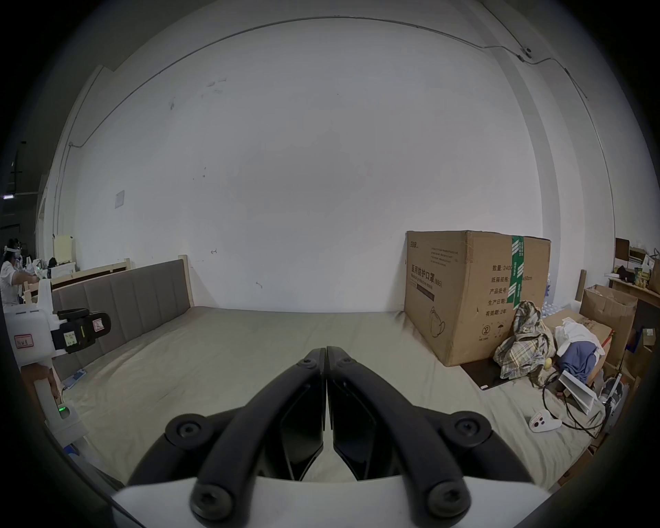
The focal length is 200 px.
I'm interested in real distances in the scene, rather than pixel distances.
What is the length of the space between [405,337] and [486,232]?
0.580 metres

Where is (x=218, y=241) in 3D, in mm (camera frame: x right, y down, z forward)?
(-754, -154, 1177)

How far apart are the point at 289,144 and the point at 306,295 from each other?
37.81 inches

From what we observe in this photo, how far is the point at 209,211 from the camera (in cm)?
114.8

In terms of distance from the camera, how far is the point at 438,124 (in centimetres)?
97.3

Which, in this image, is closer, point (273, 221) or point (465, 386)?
point (465, 386)

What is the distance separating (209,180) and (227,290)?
0.787m

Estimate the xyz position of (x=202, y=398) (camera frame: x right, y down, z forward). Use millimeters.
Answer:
(-394, 412, 425)

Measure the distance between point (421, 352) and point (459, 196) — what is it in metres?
0.994

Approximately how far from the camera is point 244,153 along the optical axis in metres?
1.081

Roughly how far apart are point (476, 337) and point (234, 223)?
1.411m

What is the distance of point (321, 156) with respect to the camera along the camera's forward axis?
42.01 inches

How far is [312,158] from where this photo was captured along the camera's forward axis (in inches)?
42.19

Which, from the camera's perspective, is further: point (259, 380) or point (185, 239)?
point (185, 239)

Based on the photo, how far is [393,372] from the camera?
600 millimetres

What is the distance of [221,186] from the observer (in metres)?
1.120

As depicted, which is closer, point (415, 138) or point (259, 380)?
point (259, 380)

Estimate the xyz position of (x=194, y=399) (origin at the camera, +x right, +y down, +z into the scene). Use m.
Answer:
(-0.418, 0.416, 0.411)

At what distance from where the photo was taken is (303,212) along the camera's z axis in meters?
1.125

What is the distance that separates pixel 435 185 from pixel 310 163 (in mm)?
784

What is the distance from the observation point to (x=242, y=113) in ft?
3.384
